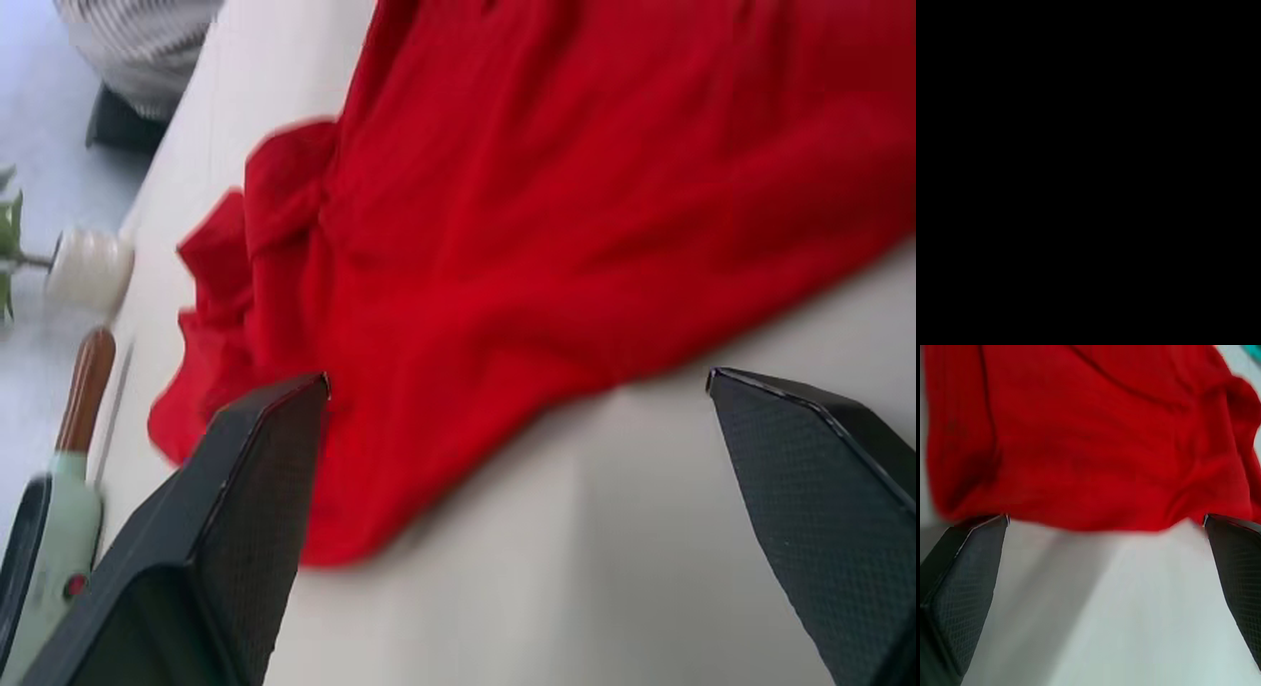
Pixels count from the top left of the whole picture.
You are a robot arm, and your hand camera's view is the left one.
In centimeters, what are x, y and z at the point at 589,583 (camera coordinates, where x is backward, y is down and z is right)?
(-11.5, 5.0, 2.7)

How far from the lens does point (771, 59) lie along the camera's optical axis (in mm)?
108

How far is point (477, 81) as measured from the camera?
7.37 inches

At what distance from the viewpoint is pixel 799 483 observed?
0.075m

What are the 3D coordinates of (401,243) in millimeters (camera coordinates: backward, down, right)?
(-199, -35, -20)

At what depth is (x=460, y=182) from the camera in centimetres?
18.0

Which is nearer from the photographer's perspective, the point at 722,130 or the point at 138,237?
the point at 722,130

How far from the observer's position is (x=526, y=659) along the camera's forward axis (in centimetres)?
12.1

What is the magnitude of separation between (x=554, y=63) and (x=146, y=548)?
0.155m

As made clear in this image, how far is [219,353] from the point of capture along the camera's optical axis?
270mm

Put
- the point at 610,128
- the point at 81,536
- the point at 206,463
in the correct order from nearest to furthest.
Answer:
the point at 206,463, the point at 610,128, the point at 81,536

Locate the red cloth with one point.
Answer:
[575, 214]

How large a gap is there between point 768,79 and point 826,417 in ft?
0.242

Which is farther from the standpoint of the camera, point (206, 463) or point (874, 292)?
point (874, 292)

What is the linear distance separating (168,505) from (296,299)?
185 millimetres

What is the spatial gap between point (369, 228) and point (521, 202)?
79 millimetres

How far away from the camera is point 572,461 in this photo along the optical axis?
0.126 m

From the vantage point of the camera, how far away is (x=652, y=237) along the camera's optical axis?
0.117m
